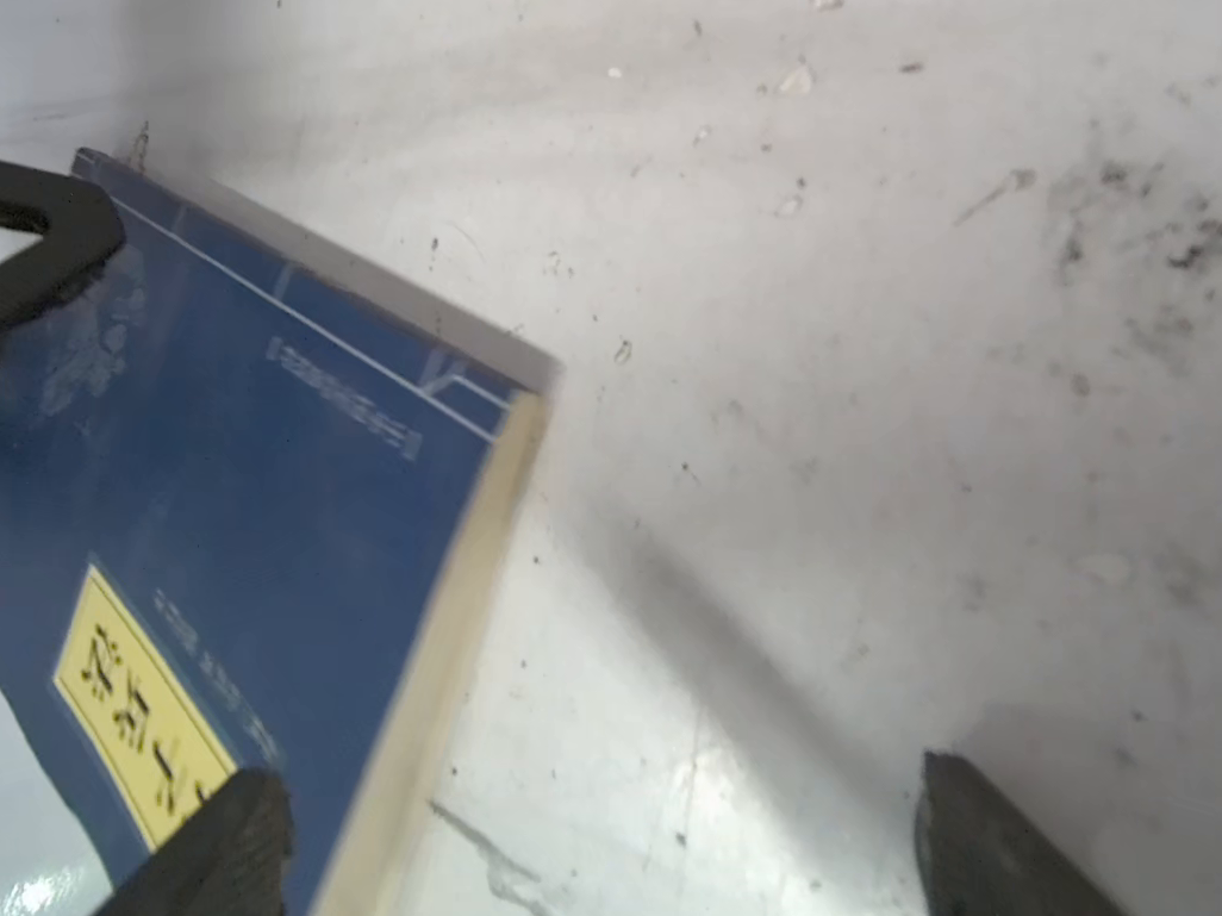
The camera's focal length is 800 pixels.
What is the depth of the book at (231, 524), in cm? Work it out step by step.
True size ≈ 13.7 cm
Opposite edges: (111, 877), (328, 243)
Size in pixels = √((328 - 111)² + (877 - 243)²) = 670 px
Depth = focal length × true size / size in pixels = 800 × 13.7 / 670 = 16.4 cm
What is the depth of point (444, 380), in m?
0.133
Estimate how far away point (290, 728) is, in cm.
14.3
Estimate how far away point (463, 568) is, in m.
0.131
